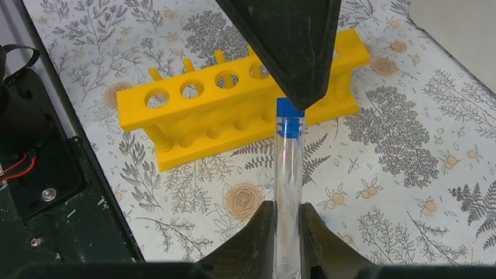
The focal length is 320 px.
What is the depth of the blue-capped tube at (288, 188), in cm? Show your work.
Real size ≈ 1.2 cm
Endpoints: (274, 188), (301, 189)
Size in pixels = √((301 - 274)² + (189 - 188)²) = 27 px
Depth = focal length × real size / size in pixels = 320 × 1.2 / 27 = 14.2 cm
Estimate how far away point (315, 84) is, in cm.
11.7
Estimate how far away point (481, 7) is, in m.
0.32
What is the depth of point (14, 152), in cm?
34.3
